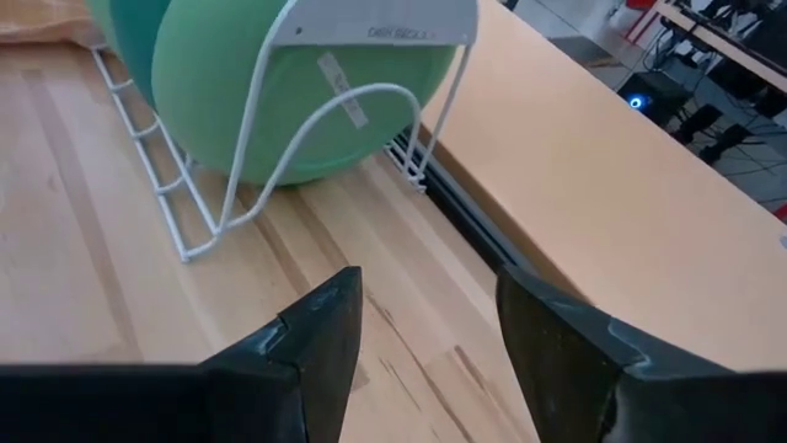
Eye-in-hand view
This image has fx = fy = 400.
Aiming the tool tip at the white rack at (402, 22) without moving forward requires 0.5 centimeters left and 8.3 centimeters up.
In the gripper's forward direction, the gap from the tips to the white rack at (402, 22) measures 18.1 centimeters.
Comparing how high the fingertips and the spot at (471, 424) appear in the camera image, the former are higher.
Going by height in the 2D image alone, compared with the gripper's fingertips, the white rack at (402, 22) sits higher.
